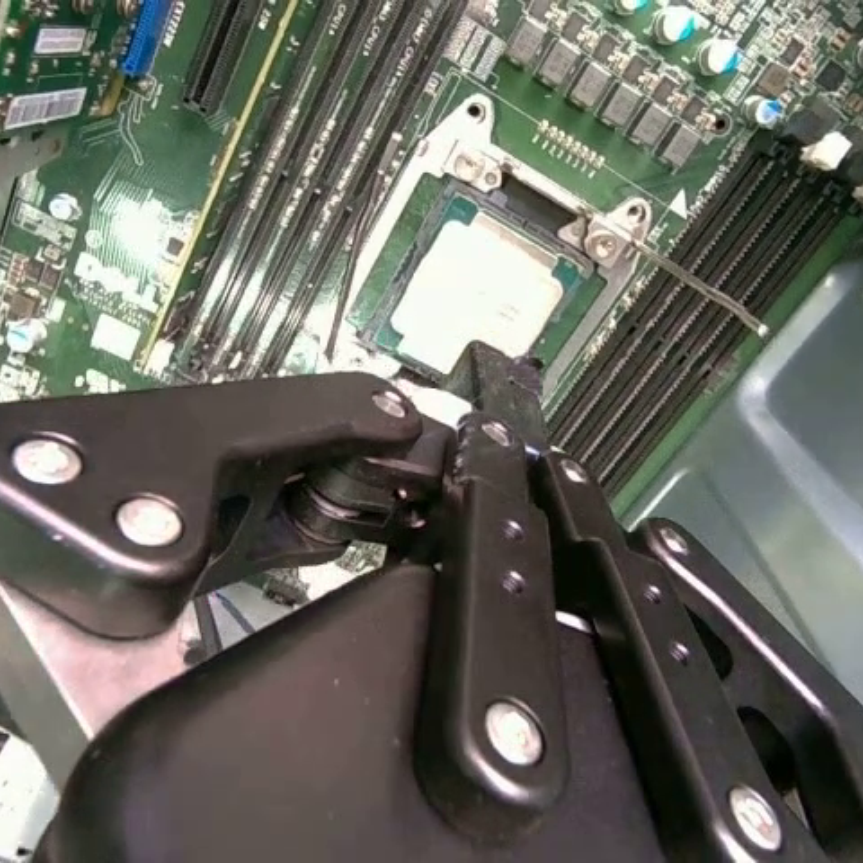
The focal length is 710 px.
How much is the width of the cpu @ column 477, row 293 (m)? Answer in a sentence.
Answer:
The width of the cpu @ column 477, row 293 is 0.042m.
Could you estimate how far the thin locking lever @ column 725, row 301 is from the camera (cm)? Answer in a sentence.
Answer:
The thin locking lever @ column 725, row 301 sits 22.0cm from the camera.
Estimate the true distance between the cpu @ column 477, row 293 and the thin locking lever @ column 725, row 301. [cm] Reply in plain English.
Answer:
Straight-line distance, the cpu @ column 477, row 293 to the thin locking lever @ column 725, row 301: 7.8cm.
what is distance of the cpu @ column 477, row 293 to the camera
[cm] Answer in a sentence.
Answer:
The cpu @ column 477, row 293 lies at roughly 21.5cm from the camera.
